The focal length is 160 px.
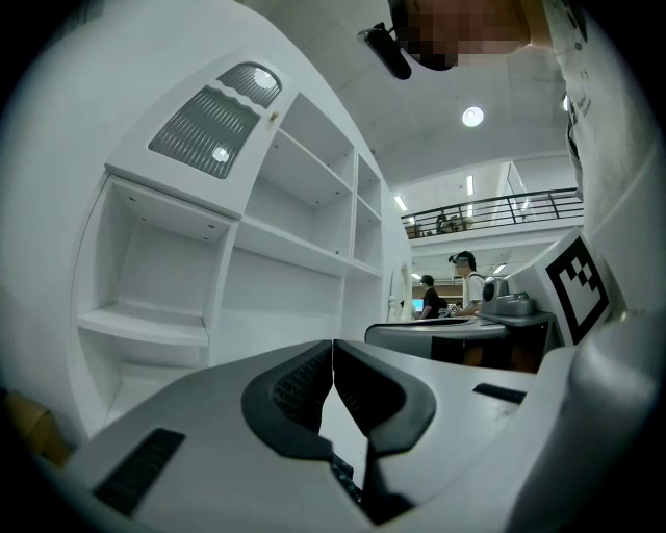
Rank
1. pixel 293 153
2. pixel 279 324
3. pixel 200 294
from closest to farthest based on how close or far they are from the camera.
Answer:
1. pixel 200 294
2. pixel 293 153
3. pixel 279 324

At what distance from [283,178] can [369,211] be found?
0.460m

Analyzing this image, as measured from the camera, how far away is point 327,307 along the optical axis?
832mm

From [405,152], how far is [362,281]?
17.725ft

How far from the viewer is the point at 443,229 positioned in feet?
12.727

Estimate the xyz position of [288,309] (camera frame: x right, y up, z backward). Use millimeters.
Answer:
(-190, -199, -659)

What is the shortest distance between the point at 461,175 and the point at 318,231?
19.707 feet

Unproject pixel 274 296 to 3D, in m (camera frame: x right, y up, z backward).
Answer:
(-0.238, -0.131, -0.616)

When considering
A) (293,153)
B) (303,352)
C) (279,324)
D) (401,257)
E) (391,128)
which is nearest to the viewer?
(303,352)

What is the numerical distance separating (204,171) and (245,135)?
157 mm

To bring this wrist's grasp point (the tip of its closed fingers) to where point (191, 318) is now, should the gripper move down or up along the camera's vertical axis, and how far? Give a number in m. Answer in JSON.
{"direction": "down", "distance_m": 0.104}

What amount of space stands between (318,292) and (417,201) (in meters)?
5.800

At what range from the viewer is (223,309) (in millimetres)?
463

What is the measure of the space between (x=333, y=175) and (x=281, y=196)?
10.38 inches

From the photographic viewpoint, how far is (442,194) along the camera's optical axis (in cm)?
455.3

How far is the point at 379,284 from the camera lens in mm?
811

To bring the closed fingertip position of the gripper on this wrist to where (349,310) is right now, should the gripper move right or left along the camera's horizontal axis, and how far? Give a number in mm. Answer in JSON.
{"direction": "right", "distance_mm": 90}

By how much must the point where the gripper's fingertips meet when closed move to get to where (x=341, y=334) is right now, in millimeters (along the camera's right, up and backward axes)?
(48, -365, -775)

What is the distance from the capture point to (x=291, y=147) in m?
0.462

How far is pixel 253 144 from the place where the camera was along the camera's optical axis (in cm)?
31.9

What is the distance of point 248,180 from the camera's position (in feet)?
1.020

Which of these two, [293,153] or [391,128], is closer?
[293,153]

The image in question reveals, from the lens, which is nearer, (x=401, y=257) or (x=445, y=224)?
(x=401, y=257)

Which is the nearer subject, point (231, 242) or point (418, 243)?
point (231, 242)

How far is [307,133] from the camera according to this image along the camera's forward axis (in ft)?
2.212

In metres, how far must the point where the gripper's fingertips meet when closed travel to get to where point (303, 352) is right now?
0.034

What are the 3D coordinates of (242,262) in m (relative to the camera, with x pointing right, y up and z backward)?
(-0.329, 0.005, -0.535)
